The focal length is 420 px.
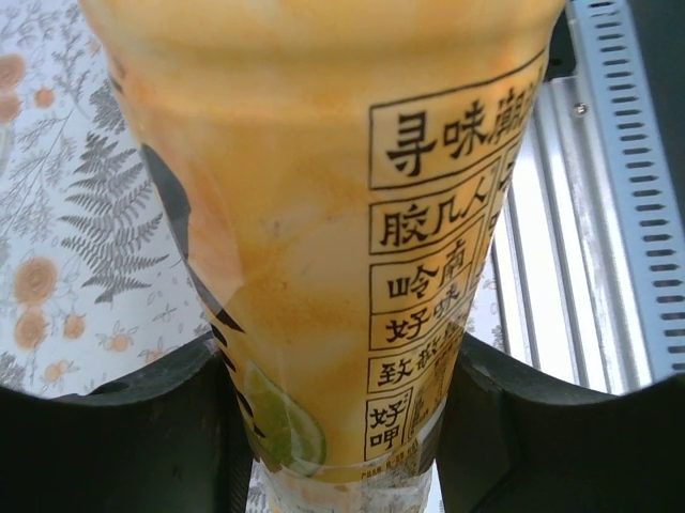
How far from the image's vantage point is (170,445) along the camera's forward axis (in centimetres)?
6.7

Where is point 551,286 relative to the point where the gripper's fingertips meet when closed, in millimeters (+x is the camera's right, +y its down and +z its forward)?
(150, 2, 147)

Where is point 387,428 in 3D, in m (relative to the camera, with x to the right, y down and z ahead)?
(0.009, 0.031, 0.076)

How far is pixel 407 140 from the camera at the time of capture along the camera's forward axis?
0.04 metres

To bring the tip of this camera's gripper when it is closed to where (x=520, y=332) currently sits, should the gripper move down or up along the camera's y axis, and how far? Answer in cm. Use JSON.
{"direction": "down", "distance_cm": 3.4}

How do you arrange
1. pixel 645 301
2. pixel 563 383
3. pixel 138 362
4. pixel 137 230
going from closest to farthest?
pixel 563 383, pixel 645 301, pixel 138 362, pixel 137 230

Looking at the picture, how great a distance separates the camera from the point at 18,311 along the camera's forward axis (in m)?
0.34

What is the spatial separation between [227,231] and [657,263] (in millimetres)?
337

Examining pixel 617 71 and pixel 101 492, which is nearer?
pixel 101 492

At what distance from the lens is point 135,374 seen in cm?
8.5

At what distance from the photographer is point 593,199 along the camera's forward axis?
30.5cm

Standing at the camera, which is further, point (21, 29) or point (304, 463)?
point (21, 29)

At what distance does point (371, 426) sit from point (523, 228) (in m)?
0.27

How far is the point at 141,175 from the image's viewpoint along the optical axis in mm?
357

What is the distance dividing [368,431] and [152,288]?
30.2 cm

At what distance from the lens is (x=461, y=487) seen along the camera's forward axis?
8.9cm

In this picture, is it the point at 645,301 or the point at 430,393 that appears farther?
the point at 645,301

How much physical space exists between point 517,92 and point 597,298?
11.68 inches

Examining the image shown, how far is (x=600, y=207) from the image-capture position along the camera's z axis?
30.4 centimetres

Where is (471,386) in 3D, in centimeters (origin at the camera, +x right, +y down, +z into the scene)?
(2.6, 2.5, 8.1)

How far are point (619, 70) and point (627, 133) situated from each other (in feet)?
0.18

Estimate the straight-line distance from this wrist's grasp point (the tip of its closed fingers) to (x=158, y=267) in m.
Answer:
0.24

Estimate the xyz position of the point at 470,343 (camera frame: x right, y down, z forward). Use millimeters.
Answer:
(32, 21, 101)

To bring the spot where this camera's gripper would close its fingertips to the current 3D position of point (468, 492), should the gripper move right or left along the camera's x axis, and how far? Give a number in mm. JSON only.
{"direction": "right", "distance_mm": 25}

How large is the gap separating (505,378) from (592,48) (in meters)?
0.36

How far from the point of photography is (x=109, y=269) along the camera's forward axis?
13.47 inches

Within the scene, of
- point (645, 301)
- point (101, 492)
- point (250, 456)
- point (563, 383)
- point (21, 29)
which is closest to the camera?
point (101, 492)
